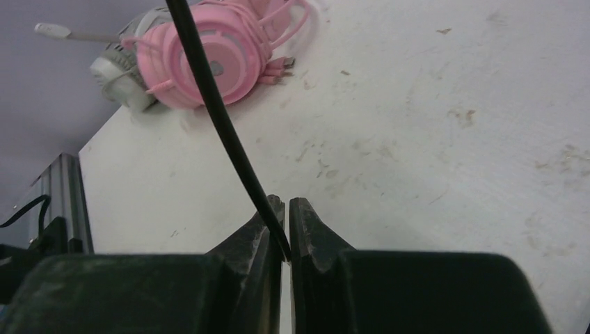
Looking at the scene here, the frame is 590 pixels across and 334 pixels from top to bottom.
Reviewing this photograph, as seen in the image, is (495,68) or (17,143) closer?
(495,68)

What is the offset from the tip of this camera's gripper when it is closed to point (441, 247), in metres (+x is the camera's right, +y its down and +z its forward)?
(0.093, 0.031, 0.033)

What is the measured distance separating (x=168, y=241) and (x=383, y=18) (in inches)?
12.59

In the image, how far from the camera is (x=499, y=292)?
1.24 inches

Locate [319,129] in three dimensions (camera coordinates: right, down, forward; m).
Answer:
(0.024, -0.034, 0.280)

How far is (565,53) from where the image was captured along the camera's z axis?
0.657ft

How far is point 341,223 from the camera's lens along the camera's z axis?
22.3cm

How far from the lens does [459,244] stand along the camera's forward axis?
0.584 feet

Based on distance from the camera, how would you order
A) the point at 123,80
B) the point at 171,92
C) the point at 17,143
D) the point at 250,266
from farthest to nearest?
the point at 17,143 > the point at 123,80 > the point at 171,92 > the point at 250,266

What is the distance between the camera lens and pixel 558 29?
210mm

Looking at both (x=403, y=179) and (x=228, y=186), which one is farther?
(x=228, y=186)

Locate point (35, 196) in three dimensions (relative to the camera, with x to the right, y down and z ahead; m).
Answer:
(-0.472, 0.055, 0.548)

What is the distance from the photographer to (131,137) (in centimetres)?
47.4

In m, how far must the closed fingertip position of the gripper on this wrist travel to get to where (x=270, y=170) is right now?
0.14

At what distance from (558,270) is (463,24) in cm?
20.3

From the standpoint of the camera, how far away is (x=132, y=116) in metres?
0.51

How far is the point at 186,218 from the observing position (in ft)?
1.03

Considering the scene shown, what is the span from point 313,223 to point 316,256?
30 mm

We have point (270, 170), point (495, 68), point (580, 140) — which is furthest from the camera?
point (270, 170)

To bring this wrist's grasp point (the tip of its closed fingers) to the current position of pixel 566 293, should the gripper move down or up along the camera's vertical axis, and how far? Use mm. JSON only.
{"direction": "down", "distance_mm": 44}

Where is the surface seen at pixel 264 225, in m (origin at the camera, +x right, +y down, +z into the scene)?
(-0.010, 0.020, 0.101)

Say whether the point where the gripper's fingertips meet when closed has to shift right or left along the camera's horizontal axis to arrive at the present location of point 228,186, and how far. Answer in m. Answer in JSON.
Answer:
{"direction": "left", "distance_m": 0.062}

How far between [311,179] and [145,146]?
11.59 inches

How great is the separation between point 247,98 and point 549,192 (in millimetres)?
295

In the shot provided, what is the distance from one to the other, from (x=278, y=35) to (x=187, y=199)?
21.0 centimetres

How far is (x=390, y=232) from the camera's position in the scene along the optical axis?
0.20m

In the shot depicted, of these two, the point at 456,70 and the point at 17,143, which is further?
the point at 17,143
